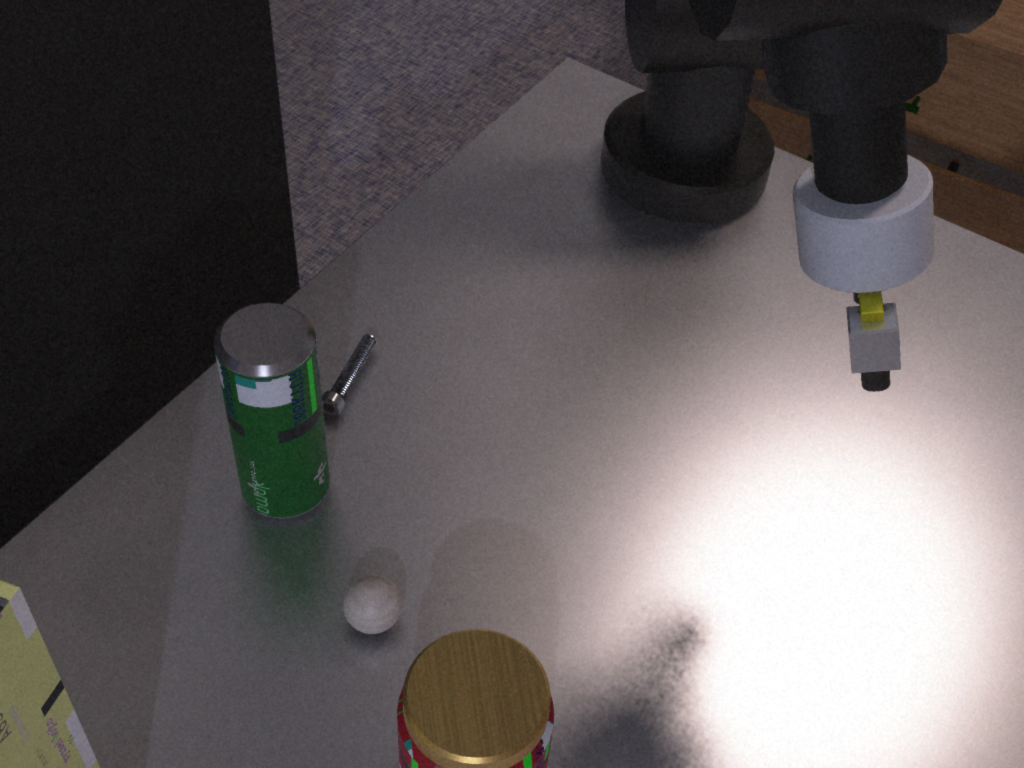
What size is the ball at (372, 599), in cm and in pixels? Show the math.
True size ≈ 3.1 cm
Edges: (372, 575), (372, 633)
Apparent size = 633 − 575 = 58 px
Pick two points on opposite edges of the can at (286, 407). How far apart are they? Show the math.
True size ≈ 5.2 cm
Edges: (227, 418), (321, 402)
Apparent size = √((321 − 227)² + (418 − 402)²) = 95 px
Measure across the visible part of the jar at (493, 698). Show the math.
True size ≈ 6.9 cm
Edges: (399, 698), (551, 698)
Apparent size = 551 − 399 = 152 px
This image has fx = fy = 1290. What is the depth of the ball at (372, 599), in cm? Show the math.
Depth = focal length × true size ÷ apparent size = 1290 × 3.1 ÷ 58 = 68.9 cm
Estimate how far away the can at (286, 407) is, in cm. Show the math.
Depth = focal length × true size ÷ apparent size = 1290 × 5.2 ÷ 95 = 70.6 cm
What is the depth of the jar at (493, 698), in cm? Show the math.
Depth = focal length × true size ÷ apparent size = 1290 × 6.9 ÷ 152 = 58.6 cm
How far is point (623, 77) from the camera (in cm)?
224.3
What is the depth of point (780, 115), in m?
1.989
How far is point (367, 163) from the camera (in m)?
2.059
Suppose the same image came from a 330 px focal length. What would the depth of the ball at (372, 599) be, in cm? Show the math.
Depth = focal length × true size ÷ apparent size = 330 × 3.1 ÷ 58 = 17.6 cm
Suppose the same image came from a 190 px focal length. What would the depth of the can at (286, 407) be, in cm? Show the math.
Depth = focal length × true size ÷ apparent size = 190 × 5.2 ÷ 95 = 10.4 cm
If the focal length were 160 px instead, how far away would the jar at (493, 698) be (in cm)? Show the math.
Depth = focal length × true size ÷ apparent size = 160 × 6.9 ÷ 152 = 7.3 cm
